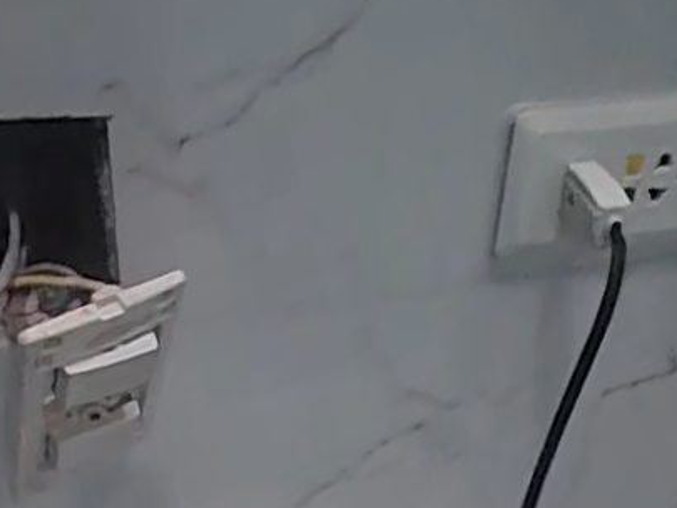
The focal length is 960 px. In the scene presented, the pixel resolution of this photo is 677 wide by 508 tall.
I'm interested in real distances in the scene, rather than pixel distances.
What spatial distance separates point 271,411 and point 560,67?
198 millimetres

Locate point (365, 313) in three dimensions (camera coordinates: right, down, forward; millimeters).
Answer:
(12, 26, 423)

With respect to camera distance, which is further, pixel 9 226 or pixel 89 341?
pixel 9 226

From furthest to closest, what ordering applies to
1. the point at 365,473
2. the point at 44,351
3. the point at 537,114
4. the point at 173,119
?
1. the point at 365,473
2. the point at 537,114
3. the point at 173,119
4. the point at 44,351

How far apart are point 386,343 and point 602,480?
0.608 ft

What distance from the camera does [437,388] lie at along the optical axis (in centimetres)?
47.3

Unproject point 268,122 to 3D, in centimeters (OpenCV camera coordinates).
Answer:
(-2.7, -5.1, 37.9)

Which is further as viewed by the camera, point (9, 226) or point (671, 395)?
point (671, 395)

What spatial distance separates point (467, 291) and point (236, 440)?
0.421ft

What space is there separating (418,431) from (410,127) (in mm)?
169

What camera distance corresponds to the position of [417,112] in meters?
0.395

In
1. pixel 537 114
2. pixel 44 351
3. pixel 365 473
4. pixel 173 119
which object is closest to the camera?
pixel 44 351

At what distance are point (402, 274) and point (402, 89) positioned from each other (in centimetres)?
8.1

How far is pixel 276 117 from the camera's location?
37.9cm

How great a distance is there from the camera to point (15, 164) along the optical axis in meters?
0.360

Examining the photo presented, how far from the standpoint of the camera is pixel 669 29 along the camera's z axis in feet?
1.279

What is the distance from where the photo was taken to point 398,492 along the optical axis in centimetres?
51.5

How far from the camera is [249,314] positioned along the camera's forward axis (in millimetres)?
412

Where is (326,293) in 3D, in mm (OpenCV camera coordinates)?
(-5, 17, 418)

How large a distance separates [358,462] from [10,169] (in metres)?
0.230

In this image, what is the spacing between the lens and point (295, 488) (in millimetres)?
484

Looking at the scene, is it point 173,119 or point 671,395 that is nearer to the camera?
point 173,119

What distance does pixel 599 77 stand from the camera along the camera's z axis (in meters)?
0.395
